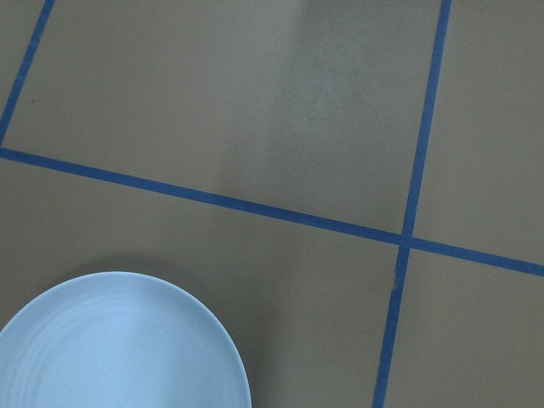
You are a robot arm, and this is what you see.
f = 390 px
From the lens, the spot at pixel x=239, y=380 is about 32.1 centimetres away.
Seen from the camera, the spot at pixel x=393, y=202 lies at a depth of 36.9 centimetres.
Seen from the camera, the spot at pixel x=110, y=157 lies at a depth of 37.8 centimetres.
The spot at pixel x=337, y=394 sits 34.1 centimetres from the camera.
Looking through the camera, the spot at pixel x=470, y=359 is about 34.5 centimetres away.
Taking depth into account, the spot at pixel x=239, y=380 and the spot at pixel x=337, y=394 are 8.9 centimetres apart.
